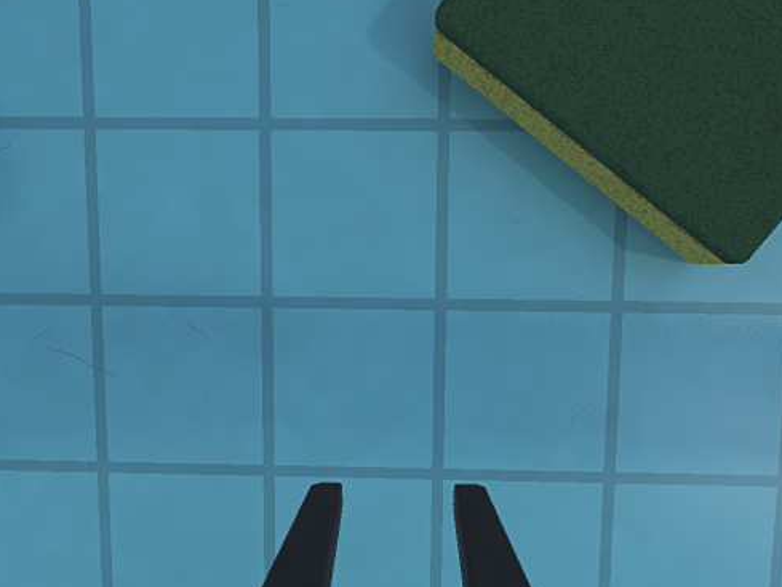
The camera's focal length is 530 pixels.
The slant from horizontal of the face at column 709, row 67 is 0 degrees.
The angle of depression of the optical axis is 86 degrees.
